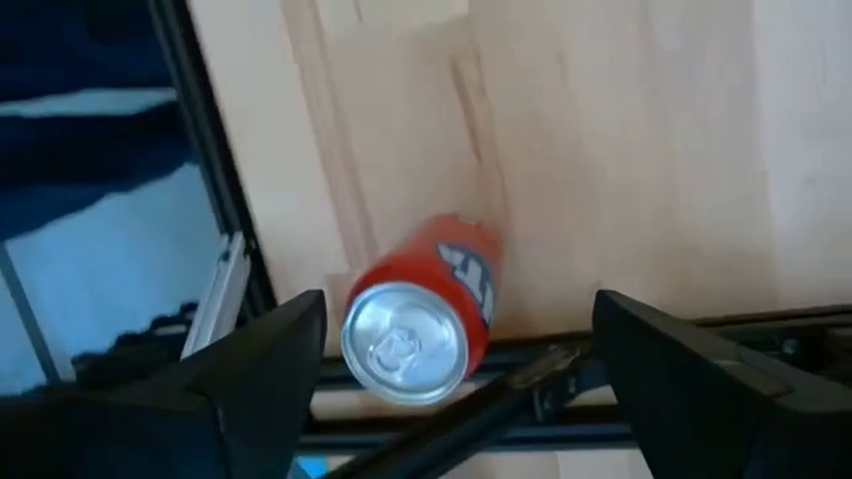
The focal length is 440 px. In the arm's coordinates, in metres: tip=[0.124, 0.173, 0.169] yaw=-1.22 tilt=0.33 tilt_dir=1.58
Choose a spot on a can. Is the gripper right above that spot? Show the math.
Can: at (424, 293)
Spot straight below the gripper: (528, 203)
Gap right in the image ≈ -0.028 m
Gap up in the image ≈ -0.018 m
Image right, in the arm's axes = (cos(yaw), sin(yaw)) = (cos(-1.22), sin(-1.22)) = (0.344, -0.939)
Image up, in the arm's axes = (-sin(yaw), cos(yaw)) = (0.939, 0.344)
Move = gap right · image right + gap up · image up = -0.028 · (0.344, -0.939) + (-0.018) · (0.939, 0.344) = (-0.027, 0.020) m
New position = tip + move = (0.124, 0.173) + (-0.027, 0.020) = (0.097, 0.193) m
Length of the move = √((-0.027)² + 0.020²) = 0.034 m
Lined up (within 0.02 m)? 0.034 ≥ 0.02, so no
